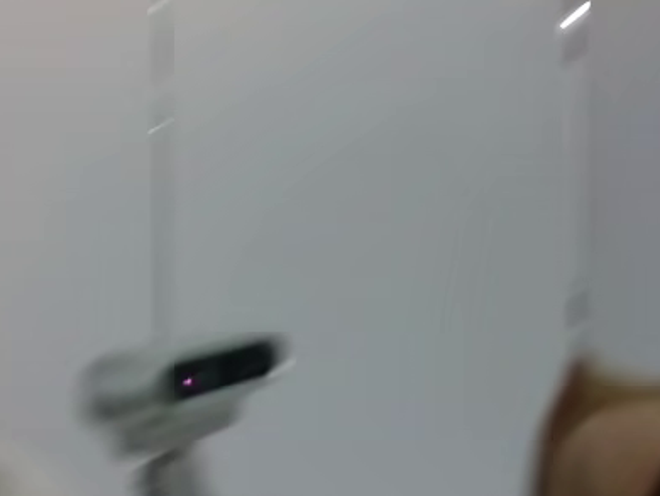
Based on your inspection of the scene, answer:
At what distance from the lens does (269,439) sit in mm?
869

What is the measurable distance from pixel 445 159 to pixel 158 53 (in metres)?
0.266

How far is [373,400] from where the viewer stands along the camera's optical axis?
2.943 ft

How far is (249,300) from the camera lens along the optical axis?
873mm

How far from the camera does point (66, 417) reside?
82.3cm

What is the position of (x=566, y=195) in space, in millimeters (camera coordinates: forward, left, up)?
(964, -224, 50)

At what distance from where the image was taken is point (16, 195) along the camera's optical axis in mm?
826

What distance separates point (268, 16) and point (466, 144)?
20.9 cm

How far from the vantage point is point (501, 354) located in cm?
93.5

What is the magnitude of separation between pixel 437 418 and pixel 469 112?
11.10 inches

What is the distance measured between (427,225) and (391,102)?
11.4 cm

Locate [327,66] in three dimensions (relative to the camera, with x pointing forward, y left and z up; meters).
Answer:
(0.906, 0.002, 0.157)

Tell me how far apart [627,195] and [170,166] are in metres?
0.413

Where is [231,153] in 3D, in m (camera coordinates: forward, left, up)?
(0.878, 0.083, 0.079)

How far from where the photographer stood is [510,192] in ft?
3.112

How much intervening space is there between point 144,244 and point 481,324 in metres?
0.309

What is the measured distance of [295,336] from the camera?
34.71 inches

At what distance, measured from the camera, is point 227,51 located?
2.895 ft
